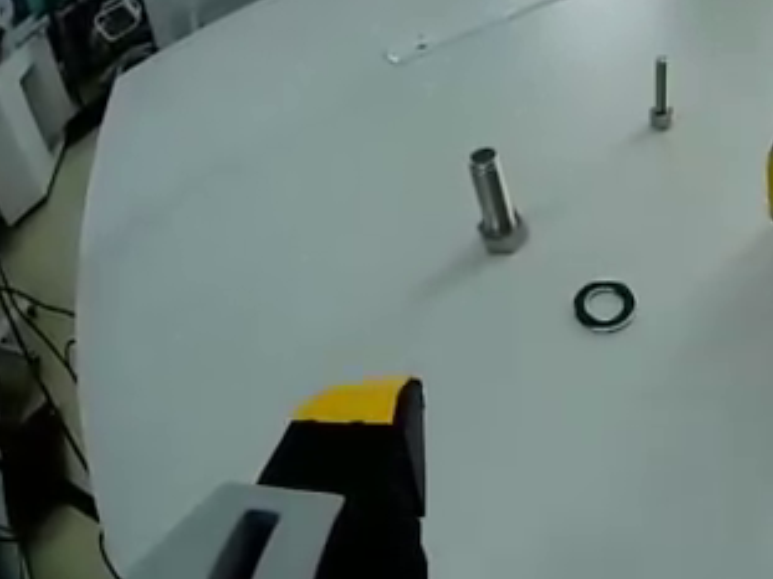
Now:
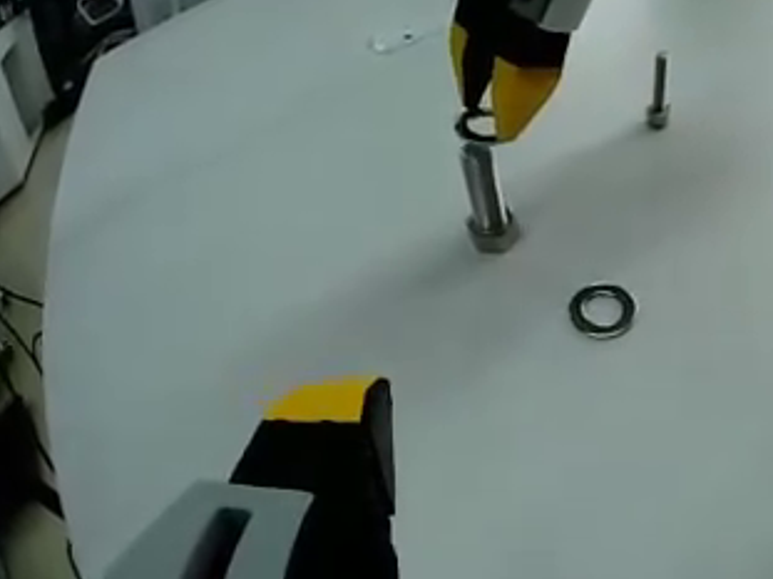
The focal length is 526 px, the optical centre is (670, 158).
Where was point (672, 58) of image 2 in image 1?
[672, 61]
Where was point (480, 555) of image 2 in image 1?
[489, 536]
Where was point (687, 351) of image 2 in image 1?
[685, 345]
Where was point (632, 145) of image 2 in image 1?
[637, 147]
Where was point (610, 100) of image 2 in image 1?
[616, 103]
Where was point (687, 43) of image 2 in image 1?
[693, 44]
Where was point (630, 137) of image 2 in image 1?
[635, 140]
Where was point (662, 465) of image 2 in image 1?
[659, 453]
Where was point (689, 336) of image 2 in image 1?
[688, 330]
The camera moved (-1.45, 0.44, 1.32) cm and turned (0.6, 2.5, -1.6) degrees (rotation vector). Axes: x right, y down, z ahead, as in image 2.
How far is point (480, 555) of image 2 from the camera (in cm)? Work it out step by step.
Same point in image 1: (489, 536)
Lens distortion: too large to triangulate
Depth ≈ 15.4 cm
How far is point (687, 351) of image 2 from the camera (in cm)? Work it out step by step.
Same point in image 1: (685, 345)
Lens distortion: too large to triangulate
Depth ≈ 24.9 cm
